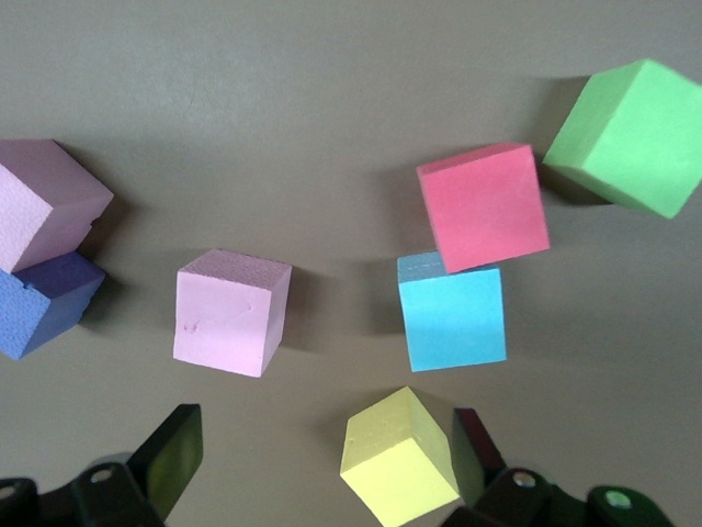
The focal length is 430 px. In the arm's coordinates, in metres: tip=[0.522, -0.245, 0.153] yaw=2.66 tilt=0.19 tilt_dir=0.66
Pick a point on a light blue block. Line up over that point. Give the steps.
Light blue block: pixel (452, 312)
Where the gripper would land: (358, 294)
Error right in the image ≈ 0.062 m
Error up in the image ≈ 0.009 m (measured in the arm's xy plane; from this camera angle, the point appears below the landing spot)
Image right, in the arm's axes = (cos(yaw), sin(yaw)) = (cos(2.66), sin(2.66)) = (-0.886, 0.463)
Image up, in the arm's axes = (-sin(yaw), cos(yaw)) = (-0.463, -0.886)
Move = error right * image right + error up * image up = 0.062 * (-0.886, 0.463) + 0.009 * (-0.463, -0.886) = (-0.059, 0.021) m
New position = tip + move = (0.522, -0.245) + (-0.059, 0.021) = (0.463, -0.224) m
Length of the move = sqrt((-0.059)^2 + 0.021^2) = 0.063 m
Lined up to begin with (within 0.02 m)? 0.063 >= 0.02, so no
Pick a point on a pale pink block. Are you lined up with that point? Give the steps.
Pale pink block: pixel (52, 202)
Where the gripper would land: (358, 294)
Error right in the image ≈ -0.183 m
Error up in the image ≈ 0.078 m
Image right, in the arm's axes = (cos(yaw), sin(yaw)) = (cos(2.66), sin(2.66)) = (-0.886, 0.463)
Image up, in the arm's axes = (-sin(yaw), cos(yaw)) = (-0.463, -0.886)
Move = error right * image right + error up * image up = -0.183 * (-0.886, 0.463) + 0.078 * (-0.463, -0.886) = (0.126, -0.154) m
New position = tip + move = (0.522, -0.245) + (0.126, -0.154) = (0.648, -0.399) m
Length of the move = sqrt(0.126^2 + (-0.154)^2) = 0.199 m
Lined up (within 0.02 m)? 0.199 >= 0.02, so no
